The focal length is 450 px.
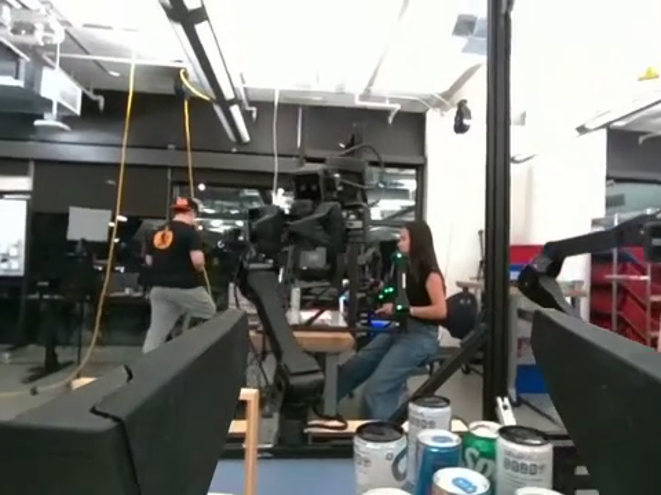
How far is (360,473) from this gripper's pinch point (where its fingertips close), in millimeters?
406

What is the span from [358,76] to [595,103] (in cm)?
180.5

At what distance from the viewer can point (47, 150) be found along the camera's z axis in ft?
10.19

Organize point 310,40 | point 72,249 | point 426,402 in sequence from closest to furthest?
point 426,402, point 310,40, point 72,249

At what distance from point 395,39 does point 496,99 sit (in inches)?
92.45

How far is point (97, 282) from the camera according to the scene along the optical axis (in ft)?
10.67

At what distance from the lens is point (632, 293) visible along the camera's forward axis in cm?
345.4

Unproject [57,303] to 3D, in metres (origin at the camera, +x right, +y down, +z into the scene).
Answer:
(-1.953, 0.400, 3.254)

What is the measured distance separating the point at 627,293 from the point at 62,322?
435.3cm

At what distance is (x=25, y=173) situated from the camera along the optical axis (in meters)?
3.07

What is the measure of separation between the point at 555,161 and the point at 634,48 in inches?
42.26

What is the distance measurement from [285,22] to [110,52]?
1.22 metres

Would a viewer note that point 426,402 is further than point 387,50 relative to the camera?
No

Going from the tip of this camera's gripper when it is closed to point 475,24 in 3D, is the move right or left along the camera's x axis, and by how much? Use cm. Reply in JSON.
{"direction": "right", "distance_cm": 83.6}

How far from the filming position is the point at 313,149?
141.57 inches

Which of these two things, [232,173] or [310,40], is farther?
[232,173]

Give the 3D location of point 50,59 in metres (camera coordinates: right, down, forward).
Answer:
(-1.706, -1.146, 2.780)

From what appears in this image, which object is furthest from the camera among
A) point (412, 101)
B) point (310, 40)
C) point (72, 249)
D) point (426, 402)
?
point (412, 101)

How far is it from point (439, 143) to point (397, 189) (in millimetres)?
562

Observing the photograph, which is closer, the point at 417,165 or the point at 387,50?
the point at 387,50

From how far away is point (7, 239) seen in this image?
3.04m

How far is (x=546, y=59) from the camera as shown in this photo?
3046mm

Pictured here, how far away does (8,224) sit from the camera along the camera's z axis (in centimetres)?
302.6

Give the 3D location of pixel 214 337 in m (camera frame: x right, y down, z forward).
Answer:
(-0.023, 0.018, 0.088)

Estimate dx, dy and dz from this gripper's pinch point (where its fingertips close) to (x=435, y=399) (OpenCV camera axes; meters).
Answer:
(0.124, 0.181, 0.471)

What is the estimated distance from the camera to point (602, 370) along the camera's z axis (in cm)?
7.9

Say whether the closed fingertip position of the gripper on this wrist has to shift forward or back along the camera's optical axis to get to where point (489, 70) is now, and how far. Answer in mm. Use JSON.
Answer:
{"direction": "forward", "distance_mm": 654}
